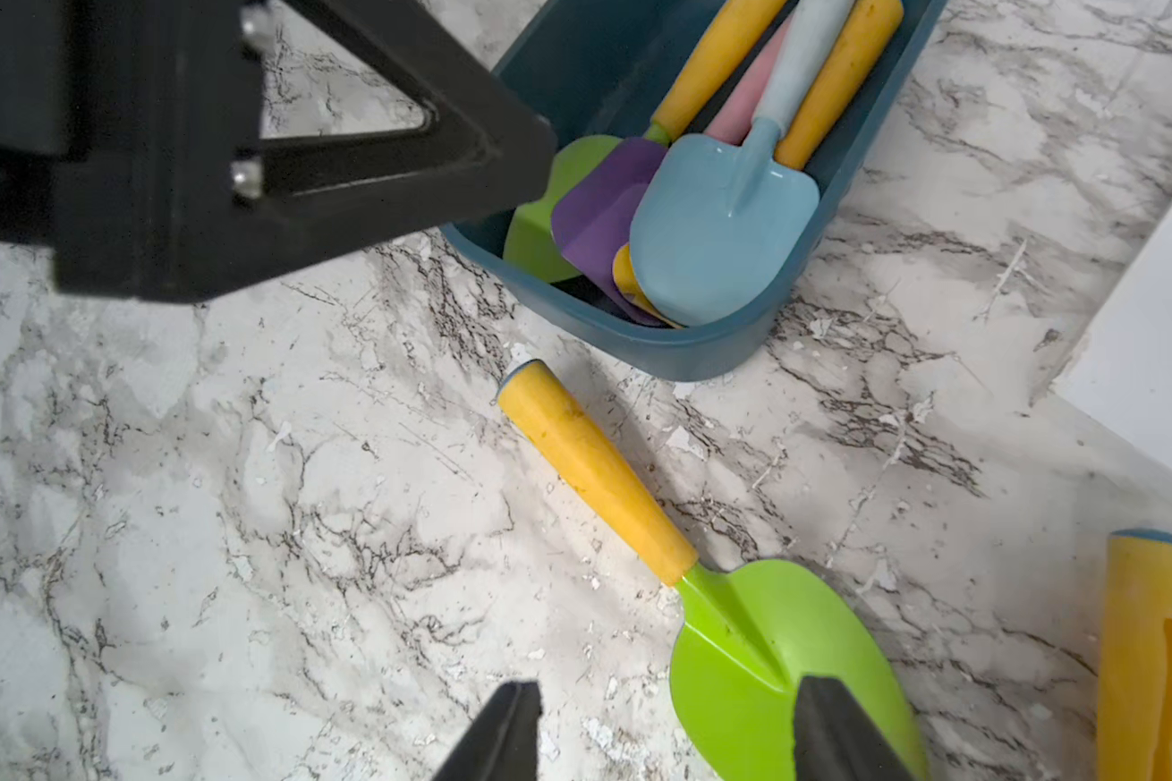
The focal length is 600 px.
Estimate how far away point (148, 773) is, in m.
0.243
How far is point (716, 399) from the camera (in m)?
0.268
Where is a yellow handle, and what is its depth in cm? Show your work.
Location: (536, 402)
Opposite edges: (511, 373), (687, 571)
Size in pixels = √((687 − 511)² + (571 − 373)²) = 265 px
Real size ≈ 10.0 cm
Distance from the camera = focal length × real size / size in pixels = 600 × 10.0 / 265 = 22.6 cm
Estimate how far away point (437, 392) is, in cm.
29.0
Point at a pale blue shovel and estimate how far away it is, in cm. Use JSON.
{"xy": [727, 208], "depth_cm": 24.9}
